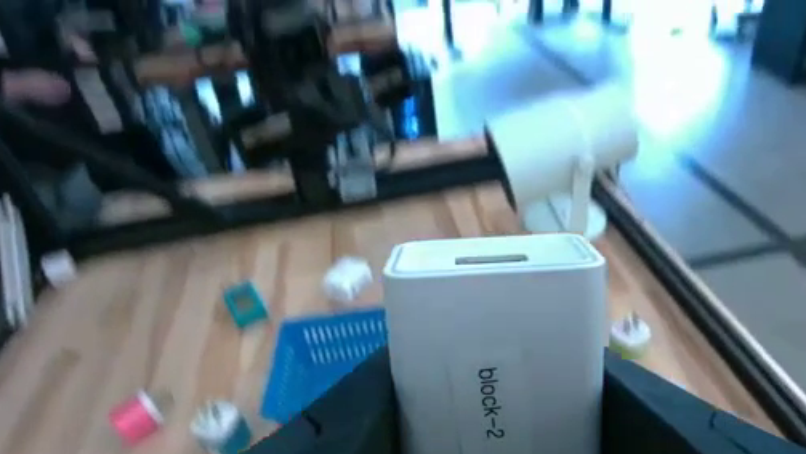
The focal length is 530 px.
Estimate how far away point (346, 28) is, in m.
0.50
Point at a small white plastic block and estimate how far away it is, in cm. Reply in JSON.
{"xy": [350, 275], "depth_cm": 58.5}
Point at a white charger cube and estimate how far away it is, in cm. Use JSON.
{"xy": [495, 297], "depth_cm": 8.4}
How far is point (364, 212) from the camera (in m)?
0.74
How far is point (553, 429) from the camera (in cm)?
9.1
